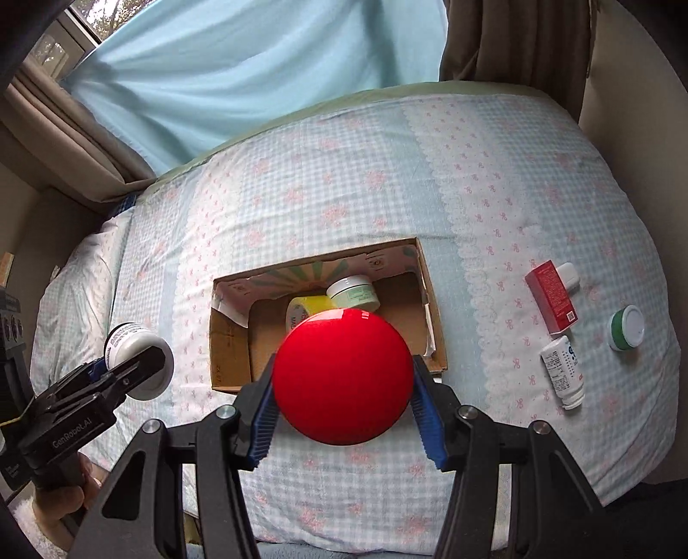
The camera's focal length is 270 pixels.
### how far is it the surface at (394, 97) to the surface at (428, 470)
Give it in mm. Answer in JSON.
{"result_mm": 791}

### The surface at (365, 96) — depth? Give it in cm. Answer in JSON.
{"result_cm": 56.1}

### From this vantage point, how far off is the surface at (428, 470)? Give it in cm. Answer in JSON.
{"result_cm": 30.5}

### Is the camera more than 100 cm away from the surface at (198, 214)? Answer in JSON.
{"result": false}

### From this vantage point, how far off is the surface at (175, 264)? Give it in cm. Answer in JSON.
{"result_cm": 56.5}

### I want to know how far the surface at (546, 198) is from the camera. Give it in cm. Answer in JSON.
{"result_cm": 36.5}

